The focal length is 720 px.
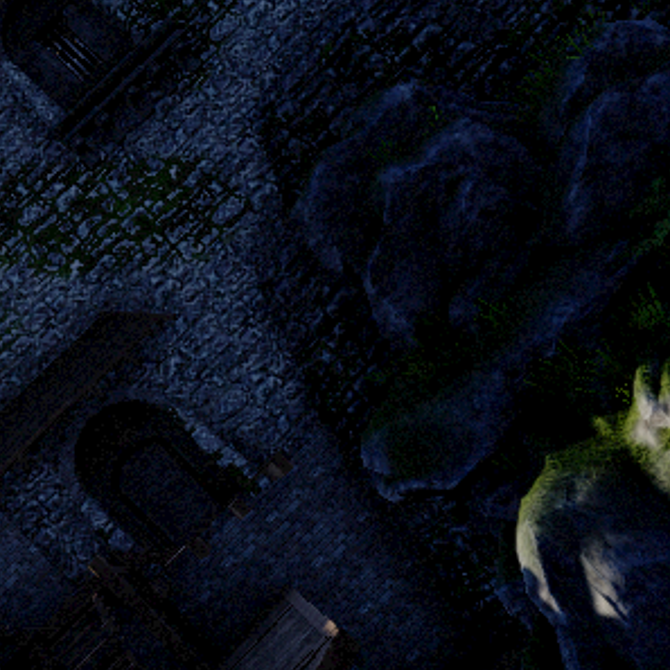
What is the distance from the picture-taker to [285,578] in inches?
649

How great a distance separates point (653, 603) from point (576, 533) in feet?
4.00

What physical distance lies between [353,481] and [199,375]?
4.50 meters

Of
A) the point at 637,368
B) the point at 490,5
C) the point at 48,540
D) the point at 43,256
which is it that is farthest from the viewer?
the point at 490,5

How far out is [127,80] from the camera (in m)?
18.6

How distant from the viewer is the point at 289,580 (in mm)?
16490

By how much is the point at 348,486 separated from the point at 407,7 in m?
12.2

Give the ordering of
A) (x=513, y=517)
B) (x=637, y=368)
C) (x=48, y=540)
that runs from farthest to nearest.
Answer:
(x=48, y=540)
(x=513, y=517)
(x=637, y=368)

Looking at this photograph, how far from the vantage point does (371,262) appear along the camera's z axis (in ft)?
51.1

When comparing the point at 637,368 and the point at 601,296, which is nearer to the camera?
the point at 637,368

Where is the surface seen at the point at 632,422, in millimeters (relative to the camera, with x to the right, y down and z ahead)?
(4083, 1352, 11243)

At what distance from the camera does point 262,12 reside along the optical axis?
20182mm

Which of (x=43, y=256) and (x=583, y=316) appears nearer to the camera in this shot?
(x=583, y=316)

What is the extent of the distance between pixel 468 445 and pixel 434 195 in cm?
529

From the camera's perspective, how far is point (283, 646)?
1158 cm

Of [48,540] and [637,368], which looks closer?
[637,368]

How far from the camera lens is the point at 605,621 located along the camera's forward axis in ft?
32.6

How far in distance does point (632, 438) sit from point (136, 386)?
10805mm

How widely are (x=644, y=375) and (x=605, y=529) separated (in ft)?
7.41

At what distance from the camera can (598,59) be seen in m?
16.1

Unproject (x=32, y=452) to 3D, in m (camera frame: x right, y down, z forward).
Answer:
(-7.34, 2.84, 16.29)

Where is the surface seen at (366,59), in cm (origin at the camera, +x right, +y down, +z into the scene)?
(55, -677, 1979)

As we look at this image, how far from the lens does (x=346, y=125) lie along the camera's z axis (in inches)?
709
